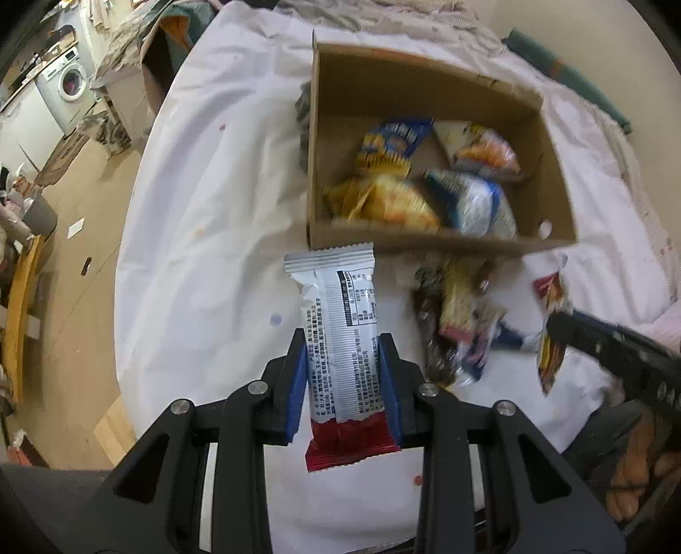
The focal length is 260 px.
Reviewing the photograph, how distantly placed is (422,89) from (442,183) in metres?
0.113

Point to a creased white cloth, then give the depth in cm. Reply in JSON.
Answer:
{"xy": [204, 205], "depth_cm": 26.2}

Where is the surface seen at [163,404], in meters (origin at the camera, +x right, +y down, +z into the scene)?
(-0.150, 0.110, 0.161)

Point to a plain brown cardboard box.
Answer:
[430, 243]

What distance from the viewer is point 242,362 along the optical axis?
201 millimetres

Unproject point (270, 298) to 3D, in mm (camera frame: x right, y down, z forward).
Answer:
(-64, 23, 226)

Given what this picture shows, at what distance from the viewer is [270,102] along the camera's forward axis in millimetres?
345

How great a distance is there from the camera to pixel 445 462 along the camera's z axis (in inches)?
1.88

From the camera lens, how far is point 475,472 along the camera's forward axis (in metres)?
0.175

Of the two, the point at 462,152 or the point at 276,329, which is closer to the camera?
the point at 276,329

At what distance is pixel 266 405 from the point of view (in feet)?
0.239

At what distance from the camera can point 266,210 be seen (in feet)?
0.872

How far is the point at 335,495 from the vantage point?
0.507 ft

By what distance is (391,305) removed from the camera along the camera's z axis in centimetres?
23.9

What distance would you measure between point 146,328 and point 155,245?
0.096 metres

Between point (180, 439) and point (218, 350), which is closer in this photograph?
point (180, 439)

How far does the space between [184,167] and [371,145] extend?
235 millimetres

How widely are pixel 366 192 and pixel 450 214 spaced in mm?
109

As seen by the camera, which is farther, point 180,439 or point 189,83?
point 189,83
